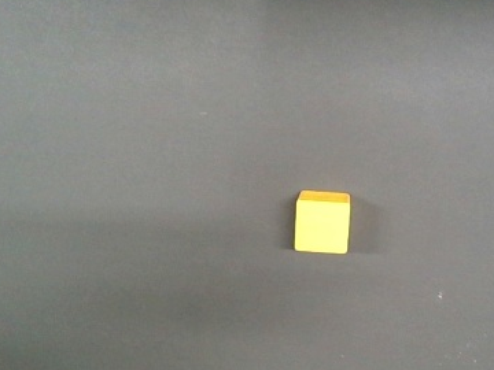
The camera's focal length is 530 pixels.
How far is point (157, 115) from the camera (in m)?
0.53
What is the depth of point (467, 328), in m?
0.58
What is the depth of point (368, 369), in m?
0.60
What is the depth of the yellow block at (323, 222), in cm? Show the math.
True span: about 5.0 cm
Opposite edges: (295, 222), (349, 222)
Apparent span = 349 - 295 = 54 px
Distance from the camera = focal length * true span / apparent span = 530 * 5.0 / 54 = 49.1 cm
